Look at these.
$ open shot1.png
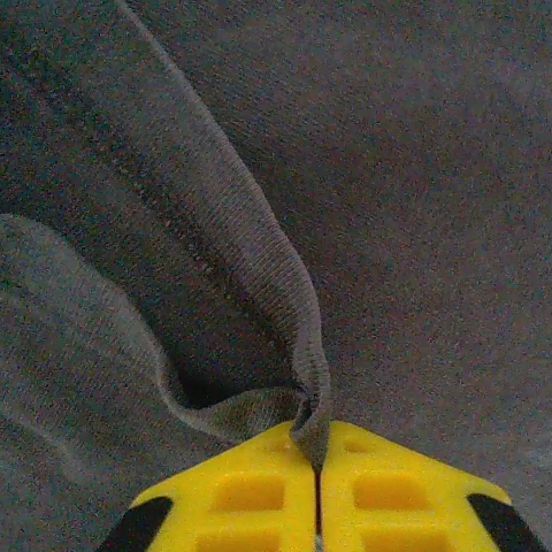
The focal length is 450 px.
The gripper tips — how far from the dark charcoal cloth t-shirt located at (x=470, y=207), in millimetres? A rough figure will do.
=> Around 61 millimeters
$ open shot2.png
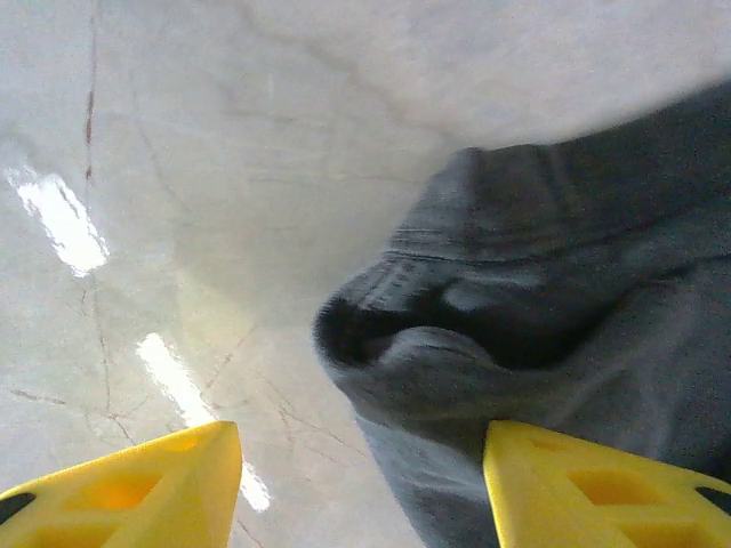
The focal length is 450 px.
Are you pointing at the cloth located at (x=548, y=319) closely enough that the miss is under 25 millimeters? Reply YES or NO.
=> NO
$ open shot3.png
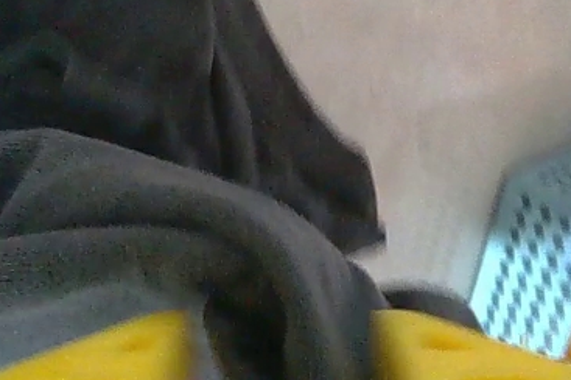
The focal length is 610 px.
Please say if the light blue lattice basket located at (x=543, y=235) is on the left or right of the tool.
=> Right
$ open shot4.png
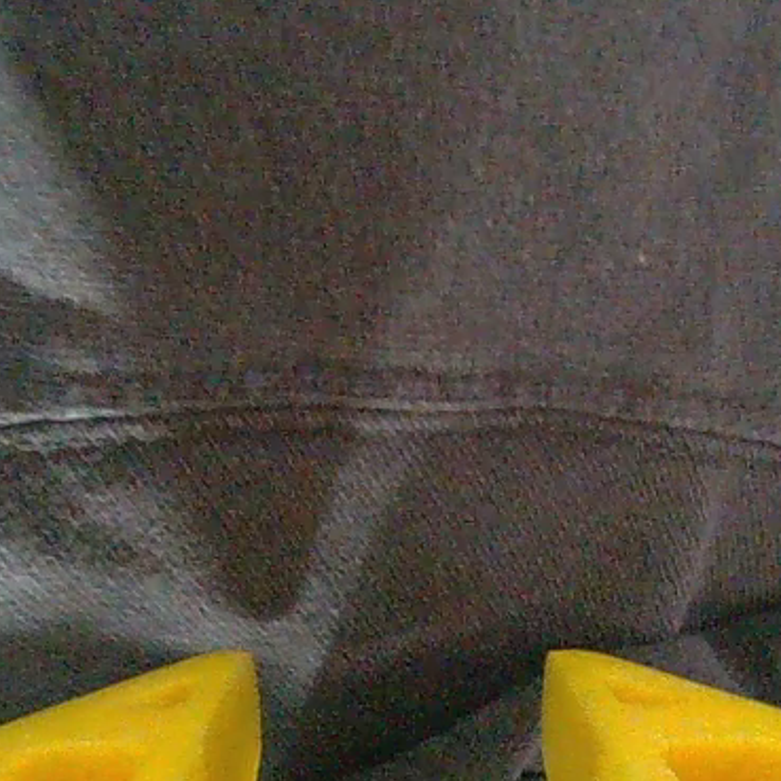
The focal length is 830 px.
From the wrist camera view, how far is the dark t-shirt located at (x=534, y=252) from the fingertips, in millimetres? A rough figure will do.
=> Around 51 millimeters
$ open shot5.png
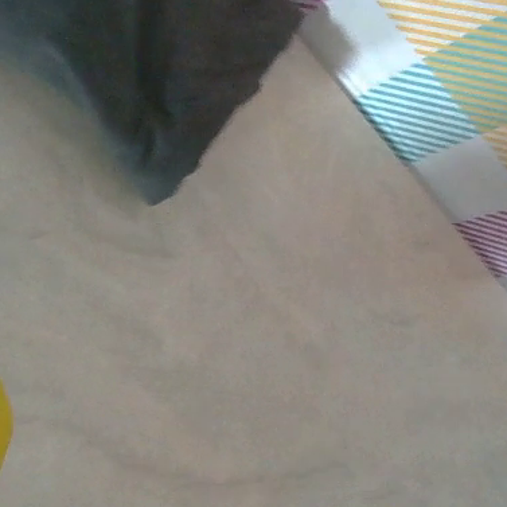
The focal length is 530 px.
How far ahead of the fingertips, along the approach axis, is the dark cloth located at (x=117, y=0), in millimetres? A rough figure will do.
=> Around 260 millimeters
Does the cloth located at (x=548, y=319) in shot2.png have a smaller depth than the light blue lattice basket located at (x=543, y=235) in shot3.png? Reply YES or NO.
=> YES
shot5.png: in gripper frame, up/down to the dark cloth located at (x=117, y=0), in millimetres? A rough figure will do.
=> Up by 44 millimeters
